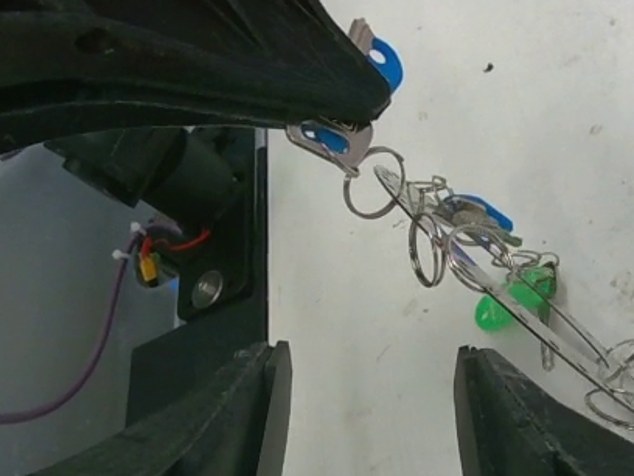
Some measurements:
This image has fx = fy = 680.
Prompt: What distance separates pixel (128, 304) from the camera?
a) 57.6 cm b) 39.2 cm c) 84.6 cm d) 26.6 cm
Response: a) 57.6 cm

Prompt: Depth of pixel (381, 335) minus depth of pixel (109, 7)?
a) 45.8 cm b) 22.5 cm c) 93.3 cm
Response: b) 22.5 cm

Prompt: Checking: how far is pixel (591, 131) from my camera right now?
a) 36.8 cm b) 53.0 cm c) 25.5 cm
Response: a) 36.8 cm

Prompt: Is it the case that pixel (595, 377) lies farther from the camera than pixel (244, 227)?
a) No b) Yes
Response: a) No

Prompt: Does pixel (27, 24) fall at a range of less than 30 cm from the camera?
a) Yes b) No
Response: a) Yes

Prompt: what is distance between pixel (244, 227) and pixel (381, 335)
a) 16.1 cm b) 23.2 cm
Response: a) 16.1 cm

